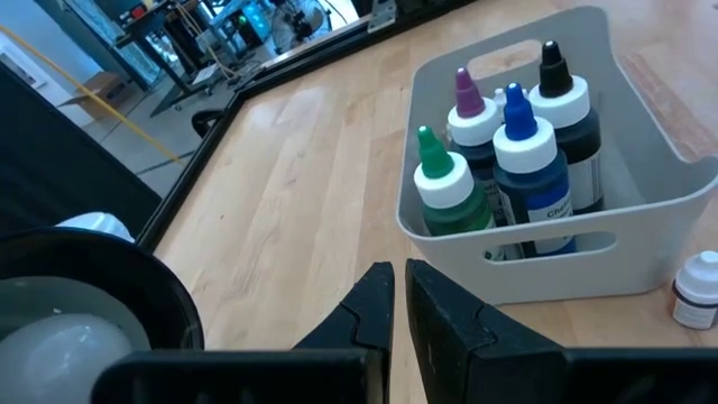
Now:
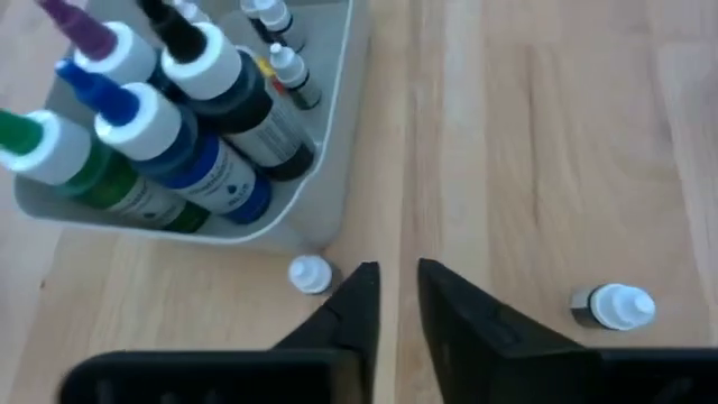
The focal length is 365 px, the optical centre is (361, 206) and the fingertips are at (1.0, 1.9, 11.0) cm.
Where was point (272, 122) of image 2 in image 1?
[590, 163]
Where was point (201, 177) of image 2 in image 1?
[559, 199]
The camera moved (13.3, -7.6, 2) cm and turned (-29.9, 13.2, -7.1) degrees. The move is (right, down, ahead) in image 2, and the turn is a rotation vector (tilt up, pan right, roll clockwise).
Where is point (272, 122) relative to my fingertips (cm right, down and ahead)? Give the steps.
Match in image 1: (590, 163)
Lens distortion: small
Without the rotation = (590, 163) rotated by (29.9, -13.2, 7.1) degrees = (532, -15)
Parallax in x = 532 - 272 = 260 px
Pixels from centre = 532 - 361 = 171 px
Depth = (focal length * move right - pixels from centre * move ahead) / parallax = (365 * 13.3 - 171 * 2) / 260 = (4854.5 - 342) / 260 = 4512.5 / 260 = 17.4 cm
Right of the camera = (x - centre x) * depth / focal length = (272 - 361) * 17.4 / 365 = -4.2 cm
Down from the camera = (y - centre y) * depth / focal length = (122 - 206) * 17.4 / 365 = -4.0 cm
Offset = (right, down, depth) - fingertips = (-4.2, -4.0, 17.4) - (1.0, 1.9, 11.0) = (-5.2, -5.9, 6.4) cm
Is that point where the fingertips would close? no
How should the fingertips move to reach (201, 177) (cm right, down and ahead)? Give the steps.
Match in image 1: (559, 199)
Lens distortion: small
Without the rotation = (559, 199) rotated by (29.9, -13.2, 7.1) degrees = (490, 21)
Parallax in x = 490 - 201 = 289 px
Pixels from centre = 490 - 361 = 129 px
Depth = (focal length * move right - pixels from centre * move ahead) / parallax = (365 * 13.3 - 129 * 2) / 289 = (4854.5 - 258) / 289 = 4596.5 / 289 = 15.9 cm
Right of the camera = (x - centre x) * depth / focal length = (201 - 361) * 15.9 / 365 = -7.0 cm
Down from the camera = (y - centre y) * depth / focal length = (177 - 206) * 15.9 / 365 = -1.3 cm
Offset = (right, down, depth) - fingertips = (-7.0, -1.3, 15.9) - (1.0, 1.9, 11.0) = (-8.0, -3.2, 4.9) cm
Is that point where the fingertips would close? no
